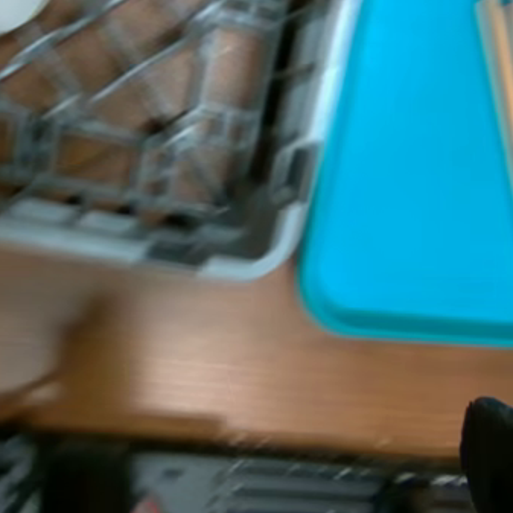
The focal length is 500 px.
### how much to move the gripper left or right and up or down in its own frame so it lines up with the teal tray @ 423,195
right by 13.9 cm; down by 5.2 cm

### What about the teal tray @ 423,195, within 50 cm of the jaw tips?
yep

